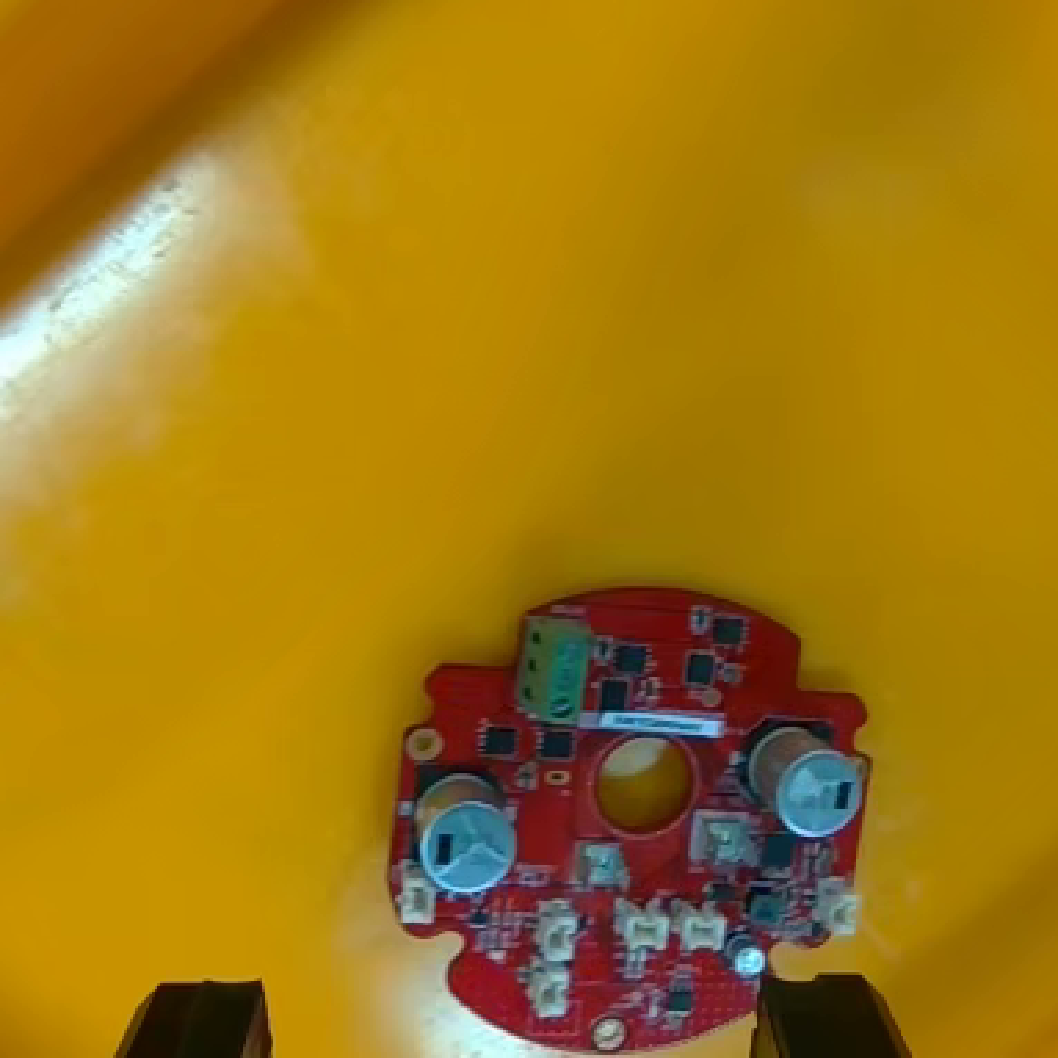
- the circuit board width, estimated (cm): 9
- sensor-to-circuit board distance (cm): 21
